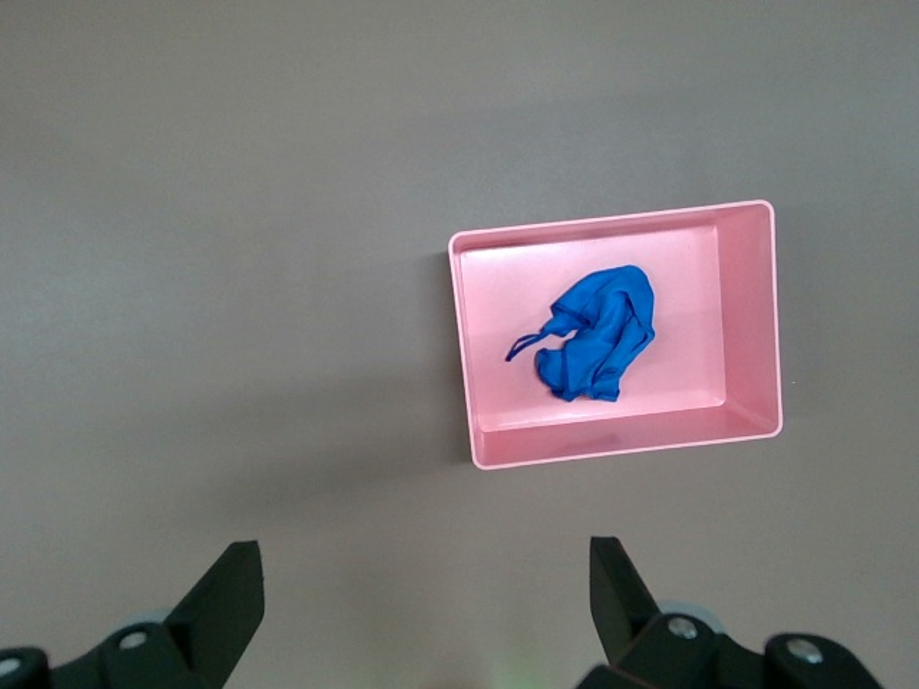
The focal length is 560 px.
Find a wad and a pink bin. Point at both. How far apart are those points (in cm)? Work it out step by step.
Wad: at (596, 335), depth ≈ 64.2 cm
Pink bin: at (621, 223), depth ≈ 59.6 cm
Gap in the image plane ≈ 12.0 cm
Depth gap = 64.2 - 59.6 = 4.6 cm
Total distance = √(gap in the image plane² + depth gap²) = √(12.0² + 4.6²) = 12.9 cm
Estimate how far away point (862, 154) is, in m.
0.64
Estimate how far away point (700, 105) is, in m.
0.63
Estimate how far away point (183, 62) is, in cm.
61.8
